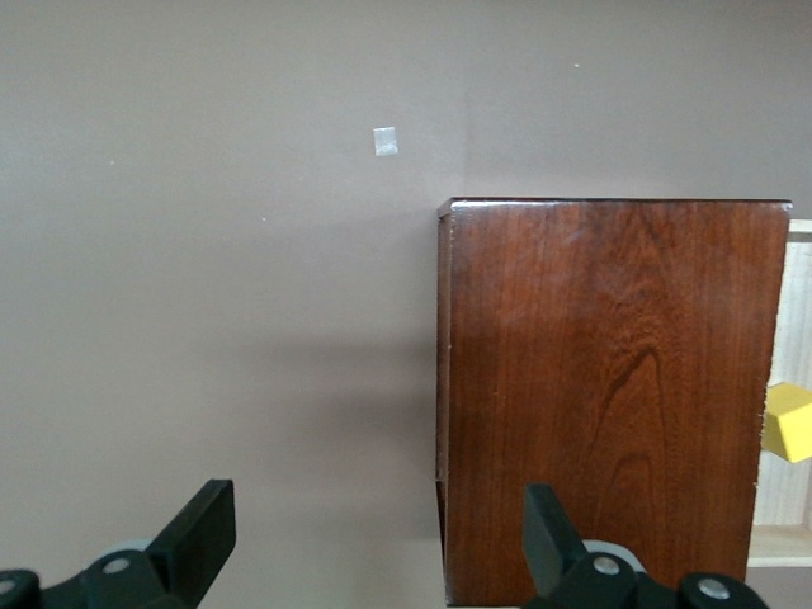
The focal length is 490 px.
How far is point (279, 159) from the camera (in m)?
0.562
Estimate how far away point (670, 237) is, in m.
0.369
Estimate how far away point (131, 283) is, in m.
0.584
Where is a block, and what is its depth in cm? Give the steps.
Pixel: (788, 418)
Opposite edges: (786, 383), (786, 459)
Apparent size = 459 - 383 = 76 px
Physical size ≈ 7.3 cm
Depth = focal length · physical size / apparent size = 490 · 7.3 / 76 = 47.1 cm
